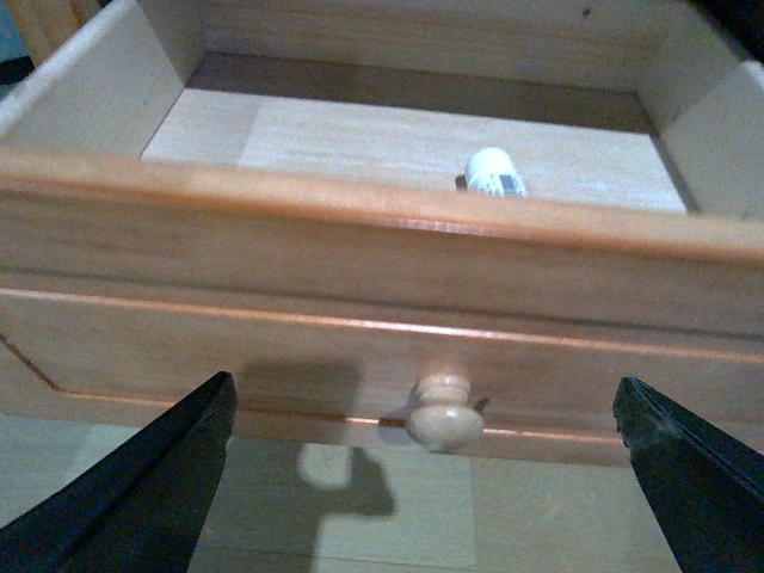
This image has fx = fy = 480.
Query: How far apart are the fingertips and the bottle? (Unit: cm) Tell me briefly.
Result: Distance from the fingertips to the bottle: 18.7 centimeters.
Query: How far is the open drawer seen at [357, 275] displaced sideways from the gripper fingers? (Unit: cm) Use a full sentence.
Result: To be in line with the open drawer, the fingertips should slide 1.5 centimeters to the left.
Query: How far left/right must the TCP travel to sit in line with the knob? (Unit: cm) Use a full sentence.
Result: The sideways correction needed to align the end effector with the knob is 1.1 centimeters to the right.
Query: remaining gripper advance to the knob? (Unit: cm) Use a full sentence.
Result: Along the gripper's pointing direction, the knob lies ahead of the fingertips by 3.1 centimeters.
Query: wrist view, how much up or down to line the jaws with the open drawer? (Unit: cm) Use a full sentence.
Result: In the gripper's frame, the open drawer sits relative to its pointing line, up or down, at 1.4 centimeters up.
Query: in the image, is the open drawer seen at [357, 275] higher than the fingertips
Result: Yes.
